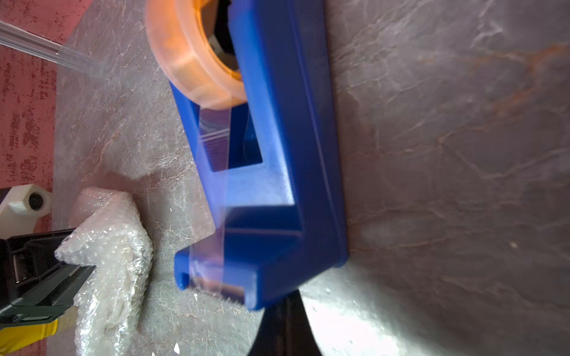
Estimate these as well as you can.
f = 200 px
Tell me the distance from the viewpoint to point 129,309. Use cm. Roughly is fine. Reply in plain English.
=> Point 129,309 is at a depth of 20 centimeters.
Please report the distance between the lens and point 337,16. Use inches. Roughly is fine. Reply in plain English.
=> Point 337,16 sits 5 inches from the camera.
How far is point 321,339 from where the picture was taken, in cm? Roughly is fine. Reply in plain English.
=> The camera sees point 321,339 at a depth of 12 centimeters.
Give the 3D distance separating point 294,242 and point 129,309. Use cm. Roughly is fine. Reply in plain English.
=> The Euclidean distance from point 294,242 to point 129,309 measures 23 centimeters.
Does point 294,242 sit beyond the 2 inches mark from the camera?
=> Yes
